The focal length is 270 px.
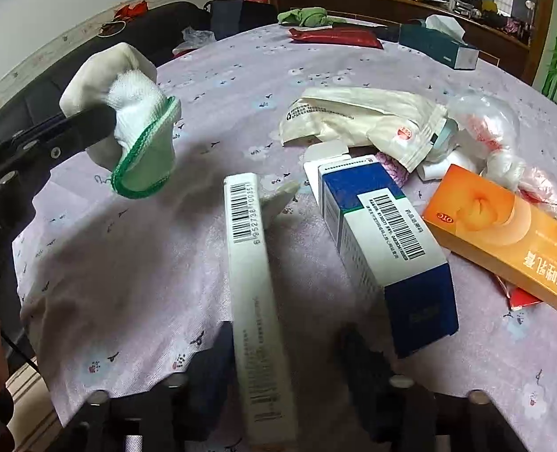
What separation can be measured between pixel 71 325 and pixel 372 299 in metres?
0.176

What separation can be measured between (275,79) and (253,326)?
31.3cm

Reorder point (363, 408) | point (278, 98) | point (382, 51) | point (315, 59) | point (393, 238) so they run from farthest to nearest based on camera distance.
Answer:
point (382, 51) > point (315, 59) > point (278, 98) > point (393, 238) > point (363, 408)

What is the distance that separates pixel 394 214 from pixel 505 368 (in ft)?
0.360

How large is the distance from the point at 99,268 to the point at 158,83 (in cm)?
34.7

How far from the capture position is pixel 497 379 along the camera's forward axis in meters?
0.091

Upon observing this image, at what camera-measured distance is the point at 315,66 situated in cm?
33.5

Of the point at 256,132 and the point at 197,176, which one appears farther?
the point at 256,132

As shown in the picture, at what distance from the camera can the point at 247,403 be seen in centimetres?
6.8

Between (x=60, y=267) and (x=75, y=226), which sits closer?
(x=60, y=267)

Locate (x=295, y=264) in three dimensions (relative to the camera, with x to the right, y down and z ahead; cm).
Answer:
(0.9, 2.1, 14.7)

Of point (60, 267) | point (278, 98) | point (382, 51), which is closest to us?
point (60, 267)

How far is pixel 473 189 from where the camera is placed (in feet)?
0.418

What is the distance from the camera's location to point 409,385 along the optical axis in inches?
2.63

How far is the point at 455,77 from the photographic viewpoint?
33.0 centimetres

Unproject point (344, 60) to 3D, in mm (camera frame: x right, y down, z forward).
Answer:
(96, -255, 350)

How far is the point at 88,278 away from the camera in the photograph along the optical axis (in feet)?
0.497

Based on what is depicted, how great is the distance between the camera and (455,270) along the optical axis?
134 mm

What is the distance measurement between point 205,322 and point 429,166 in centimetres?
17.5

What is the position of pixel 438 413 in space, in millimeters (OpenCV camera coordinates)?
(48, 54, 56)

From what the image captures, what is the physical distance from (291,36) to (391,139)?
446mm

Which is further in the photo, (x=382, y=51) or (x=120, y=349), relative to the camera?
(x=382, y=51)

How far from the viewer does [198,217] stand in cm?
17.6
